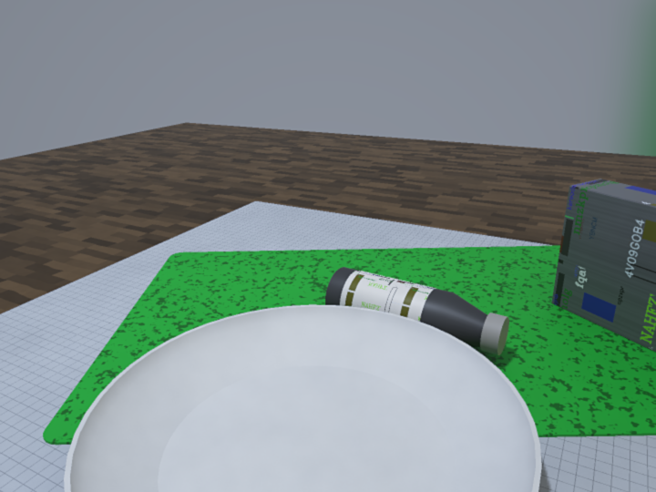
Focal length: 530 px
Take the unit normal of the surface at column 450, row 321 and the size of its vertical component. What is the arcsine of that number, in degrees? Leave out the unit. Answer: 30
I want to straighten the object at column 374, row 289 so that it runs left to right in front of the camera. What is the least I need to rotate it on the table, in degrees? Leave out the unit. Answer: 32
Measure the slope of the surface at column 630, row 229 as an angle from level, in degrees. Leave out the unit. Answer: 90
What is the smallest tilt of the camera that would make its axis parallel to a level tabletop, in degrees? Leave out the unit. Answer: 22
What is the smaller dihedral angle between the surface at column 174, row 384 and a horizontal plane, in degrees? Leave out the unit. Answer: 31
